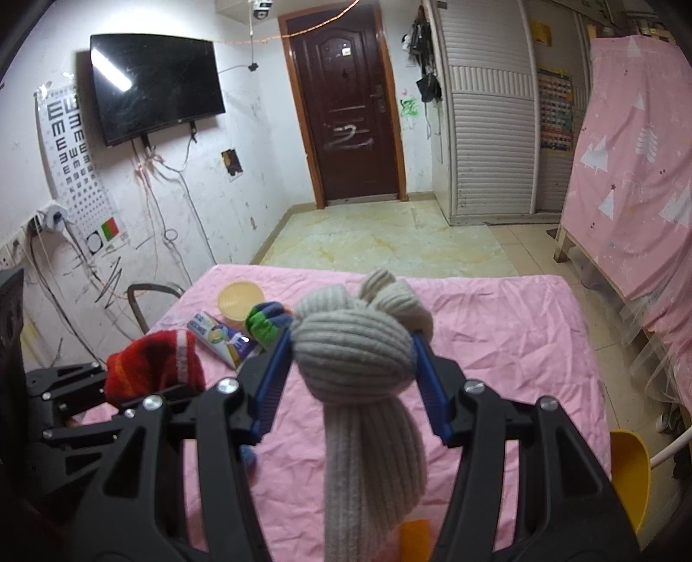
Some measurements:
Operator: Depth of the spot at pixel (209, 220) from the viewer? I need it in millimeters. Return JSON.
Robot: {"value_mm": 1382}
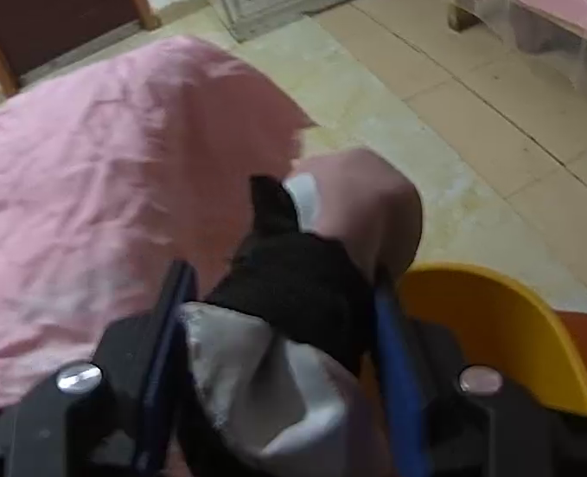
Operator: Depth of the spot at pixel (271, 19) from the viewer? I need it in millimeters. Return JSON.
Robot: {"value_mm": 2053}
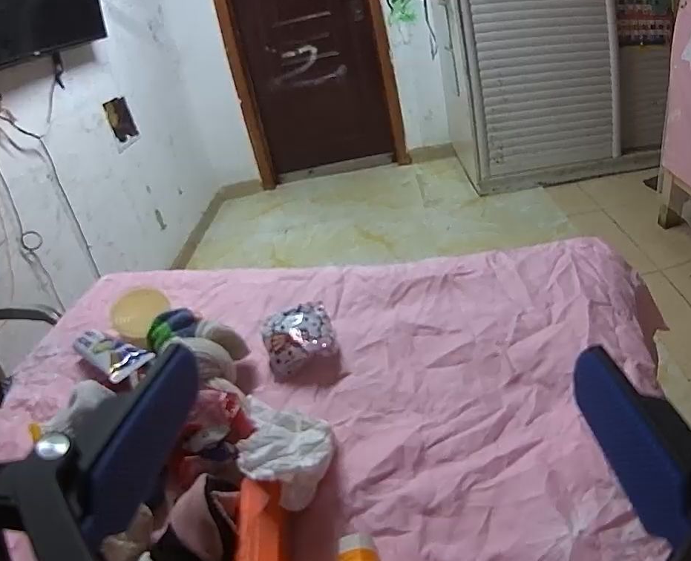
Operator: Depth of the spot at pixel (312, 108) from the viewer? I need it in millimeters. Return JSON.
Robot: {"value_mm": 2531}
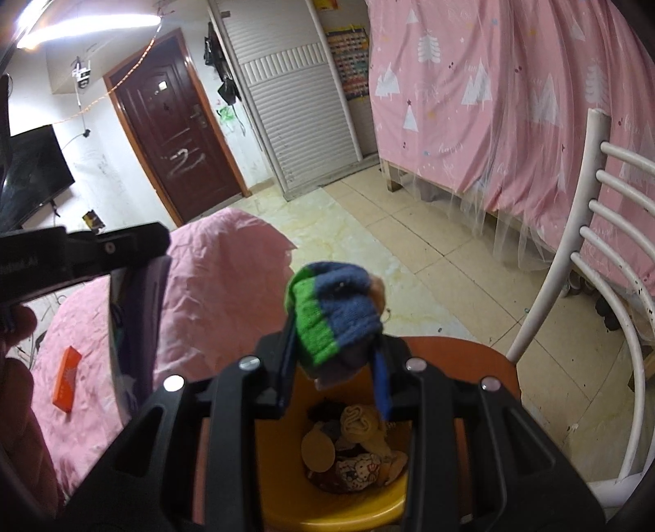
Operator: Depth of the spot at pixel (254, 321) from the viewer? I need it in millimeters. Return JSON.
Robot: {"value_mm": 315}
